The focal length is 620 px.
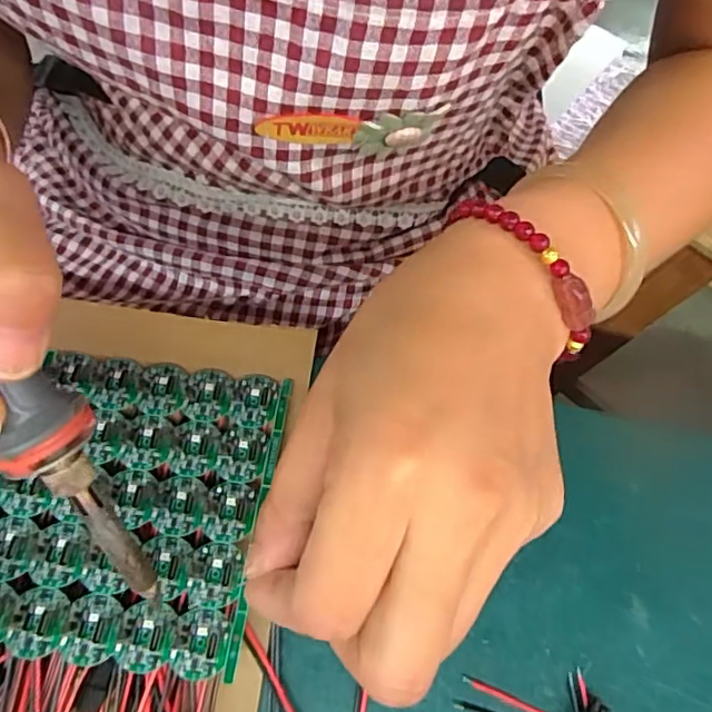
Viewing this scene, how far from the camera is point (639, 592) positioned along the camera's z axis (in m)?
0.230

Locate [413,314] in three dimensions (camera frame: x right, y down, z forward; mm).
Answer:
(16, -11, 168)

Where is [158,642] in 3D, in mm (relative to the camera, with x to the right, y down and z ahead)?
(-66, 96, 209)

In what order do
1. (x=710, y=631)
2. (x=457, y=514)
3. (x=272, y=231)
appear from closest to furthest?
(x=457, y=514) < (x=710, y=631) < (x=272, y=231)

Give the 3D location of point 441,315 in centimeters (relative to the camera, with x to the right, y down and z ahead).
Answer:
(2.4, -1.1, 17.0)

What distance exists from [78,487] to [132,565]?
32 mm

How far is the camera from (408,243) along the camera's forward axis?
1.214 feet

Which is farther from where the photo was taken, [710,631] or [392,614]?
[710,631]

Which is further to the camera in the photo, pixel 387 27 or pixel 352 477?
pixel 387 27

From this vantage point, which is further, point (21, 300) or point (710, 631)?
point (710, 631)

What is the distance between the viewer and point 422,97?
23.1 cm

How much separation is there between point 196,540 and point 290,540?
2.56 inches

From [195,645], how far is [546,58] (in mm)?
250

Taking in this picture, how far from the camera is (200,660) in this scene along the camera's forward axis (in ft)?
0.680

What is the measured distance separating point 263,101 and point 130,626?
7.57 inches

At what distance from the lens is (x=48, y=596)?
0.215 m

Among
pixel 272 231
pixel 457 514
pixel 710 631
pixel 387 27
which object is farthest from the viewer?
pixel 272 231

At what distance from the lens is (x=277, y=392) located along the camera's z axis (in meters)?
0.251

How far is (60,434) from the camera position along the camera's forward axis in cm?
16.7

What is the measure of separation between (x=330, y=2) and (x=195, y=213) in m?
0.183

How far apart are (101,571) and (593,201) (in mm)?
213

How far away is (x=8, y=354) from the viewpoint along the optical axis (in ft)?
0.499

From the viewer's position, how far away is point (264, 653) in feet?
0.735
